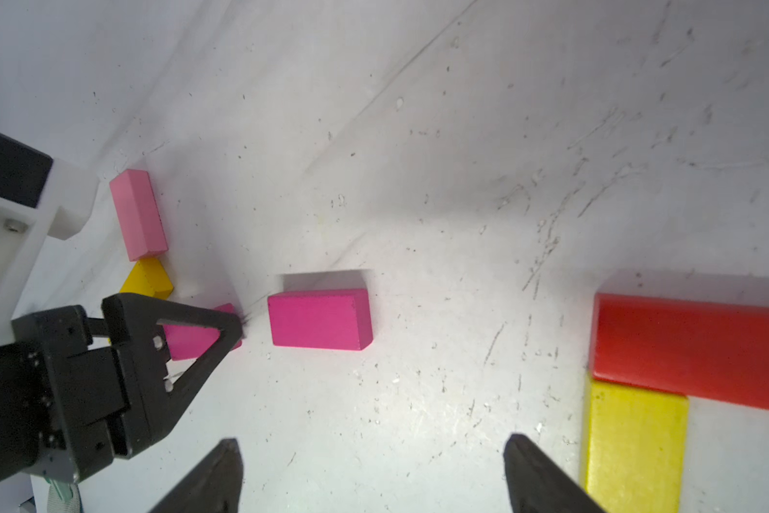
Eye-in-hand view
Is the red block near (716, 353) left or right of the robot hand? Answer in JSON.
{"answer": "right"}
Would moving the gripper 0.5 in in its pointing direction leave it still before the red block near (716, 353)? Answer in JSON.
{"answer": true}
